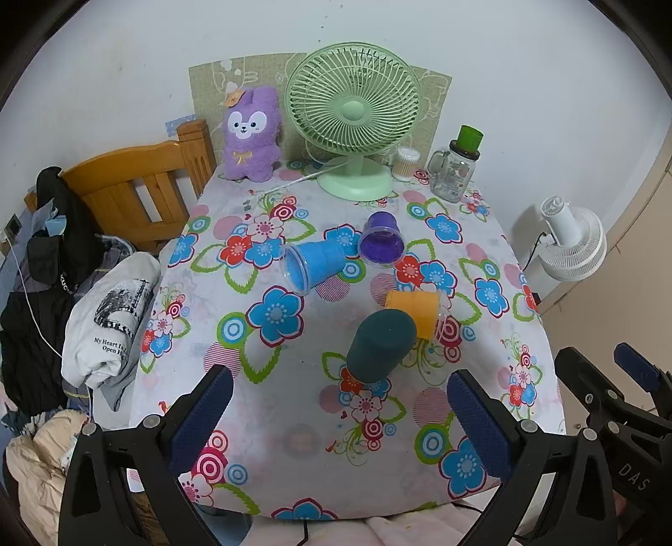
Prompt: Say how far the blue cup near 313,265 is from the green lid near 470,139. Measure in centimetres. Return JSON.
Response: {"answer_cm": 43.3}

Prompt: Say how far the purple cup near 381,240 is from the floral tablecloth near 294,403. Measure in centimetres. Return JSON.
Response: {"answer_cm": 29.9}

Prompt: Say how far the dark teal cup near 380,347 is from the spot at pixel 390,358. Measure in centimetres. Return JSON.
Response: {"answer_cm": 2.0}

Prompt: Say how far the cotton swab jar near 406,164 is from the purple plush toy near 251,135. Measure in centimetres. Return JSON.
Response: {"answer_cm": 36.1}

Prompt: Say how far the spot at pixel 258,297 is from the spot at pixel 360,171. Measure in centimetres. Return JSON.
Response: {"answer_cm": 36.7}

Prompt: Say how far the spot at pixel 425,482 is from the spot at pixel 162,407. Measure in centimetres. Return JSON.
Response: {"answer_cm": 37.1}

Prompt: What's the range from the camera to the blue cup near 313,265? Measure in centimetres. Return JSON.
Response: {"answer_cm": 35.0}

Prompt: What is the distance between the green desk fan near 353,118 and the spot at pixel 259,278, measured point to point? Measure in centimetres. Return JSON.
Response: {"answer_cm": 29.7}

